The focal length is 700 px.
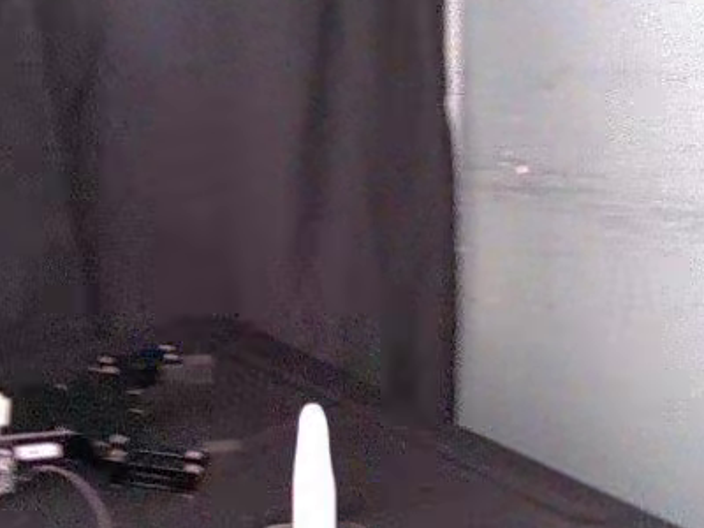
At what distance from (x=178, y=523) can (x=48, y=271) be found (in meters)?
0.449

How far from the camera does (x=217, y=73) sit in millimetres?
853

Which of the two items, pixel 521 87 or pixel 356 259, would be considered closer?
pixel 521 87

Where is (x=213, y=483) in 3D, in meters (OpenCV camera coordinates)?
(-0.109, 0.173, 0.533)

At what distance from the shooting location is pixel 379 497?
20.22 inches

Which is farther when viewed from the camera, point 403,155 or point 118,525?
point 403,155

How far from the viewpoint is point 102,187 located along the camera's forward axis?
82.8 centimetres

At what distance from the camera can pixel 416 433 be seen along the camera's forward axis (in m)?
0.603

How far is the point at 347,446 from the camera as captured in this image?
585mm

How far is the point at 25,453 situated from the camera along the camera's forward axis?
0.370 meters

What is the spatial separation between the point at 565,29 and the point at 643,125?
0.464 ft

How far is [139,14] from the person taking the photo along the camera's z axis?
79.3 cm

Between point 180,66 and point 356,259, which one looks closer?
point 180,66

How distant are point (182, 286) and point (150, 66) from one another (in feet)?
0.940

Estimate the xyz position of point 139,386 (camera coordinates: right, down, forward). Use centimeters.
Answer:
(-13.7, 7.9, 43.5)

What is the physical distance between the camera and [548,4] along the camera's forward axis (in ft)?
2.694

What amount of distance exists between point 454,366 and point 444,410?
0.068 m
